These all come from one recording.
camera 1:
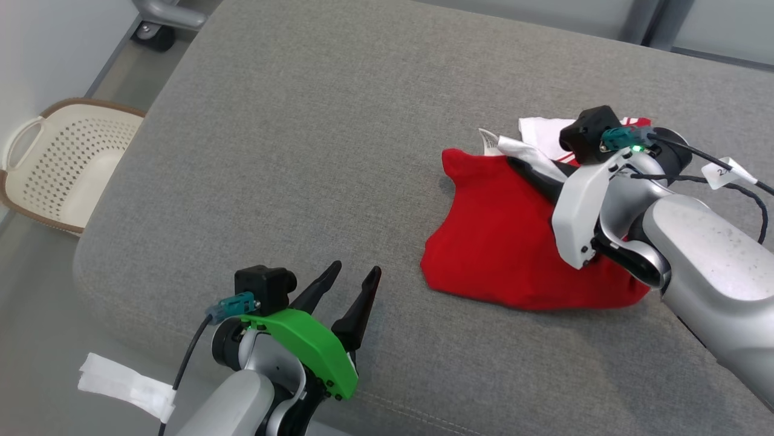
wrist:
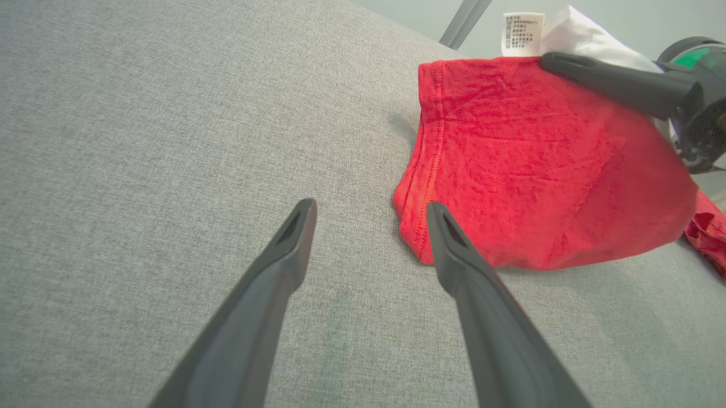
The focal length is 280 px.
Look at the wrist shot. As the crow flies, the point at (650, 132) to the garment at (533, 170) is 65 mm.
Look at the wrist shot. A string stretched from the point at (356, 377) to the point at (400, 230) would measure 89 mm.
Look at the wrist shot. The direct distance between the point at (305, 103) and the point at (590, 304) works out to 291 mm.
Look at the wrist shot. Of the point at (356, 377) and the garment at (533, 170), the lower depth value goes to the point at (356, 377).
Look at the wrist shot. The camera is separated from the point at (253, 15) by 250 mm.
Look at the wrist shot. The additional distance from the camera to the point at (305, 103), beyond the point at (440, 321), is 38 mm.
